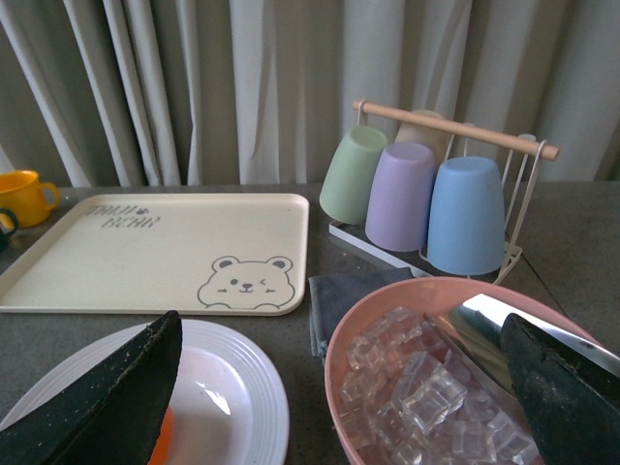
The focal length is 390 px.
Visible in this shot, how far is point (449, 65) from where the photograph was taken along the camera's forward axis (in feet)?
1.85

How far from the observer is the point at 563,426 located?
0.259ft

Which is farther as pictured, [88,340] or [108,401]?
[88,340]

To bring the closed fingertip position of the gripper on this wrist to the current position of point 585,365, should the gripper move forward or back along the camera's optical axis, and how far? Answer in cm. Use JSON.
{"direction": "back", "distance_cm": 2.2}

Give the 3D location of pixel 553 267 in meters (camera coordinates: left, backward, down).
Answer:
(-0.315, -0.495, 0.040)

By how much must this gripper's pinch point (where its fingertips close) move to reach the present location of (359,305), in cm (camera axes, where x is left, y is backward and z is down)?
(-3.0, -19.1, 2.9)

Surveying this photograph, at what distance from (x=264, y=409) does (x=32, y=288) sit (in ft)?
1.17

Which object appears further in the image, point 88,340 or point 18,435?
point 88,340

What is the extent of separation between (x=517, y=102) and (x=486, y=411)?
545 mm

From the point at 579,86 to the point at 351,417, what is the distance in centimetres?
65.3

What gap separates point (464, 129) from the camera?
17.03 inches

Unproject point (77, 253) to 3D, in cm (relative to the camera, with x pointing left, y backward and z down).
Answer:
(32.4, -53.1, 2.2)

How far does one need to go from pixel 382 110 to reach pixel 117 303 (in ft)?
1.30

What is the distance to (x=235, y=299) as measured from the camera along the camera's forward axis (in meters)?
0.45

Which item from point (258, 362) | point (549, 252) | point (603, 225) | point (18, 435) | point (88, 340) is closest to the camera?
point (18, 435)

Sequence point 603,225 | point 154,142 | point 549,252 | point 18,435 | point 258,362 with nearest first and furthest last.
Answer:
point 18,435 → point 258,362 → point 549,252 → point 603,225 → point 154,142

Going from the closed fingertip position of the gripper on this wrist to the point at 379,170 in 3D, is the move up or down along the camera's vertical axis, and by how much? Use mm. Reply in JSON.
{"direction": "up", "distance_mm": 93}

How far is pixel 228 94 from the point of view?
62.3 centimetres

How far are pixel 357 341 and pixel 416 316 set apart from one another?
0.05 meters

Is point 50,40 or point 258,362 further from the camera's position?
point 50,40

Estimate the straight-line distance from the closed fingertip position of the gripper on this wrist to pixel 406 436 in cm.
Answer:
19.6

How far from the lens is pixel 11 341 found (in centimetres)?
40.1

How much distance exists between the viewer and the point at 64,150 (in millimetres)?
662

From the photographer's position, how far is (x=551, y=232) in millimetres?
562

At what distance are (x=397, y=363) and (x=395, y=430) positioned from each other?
5.2 cm

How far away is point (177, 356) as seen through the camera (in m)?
0.10

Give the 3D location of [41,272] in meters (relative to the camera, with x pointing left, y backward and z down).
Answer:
(0.349, -0.496, 0.046)
